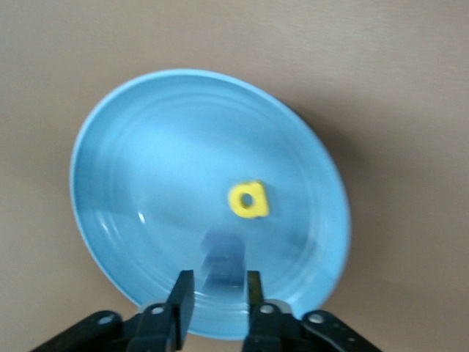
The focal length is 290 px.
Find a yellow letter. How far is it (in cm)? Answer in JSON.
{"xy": [253, 190], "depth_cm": 18.7}
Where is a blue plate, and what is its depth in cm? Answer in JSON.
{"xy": [173, 138], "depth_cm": 19.3}
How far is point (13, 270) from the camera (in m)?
0.299
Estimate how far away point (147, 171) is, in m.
0.207
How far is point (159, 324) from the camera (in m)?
0.106
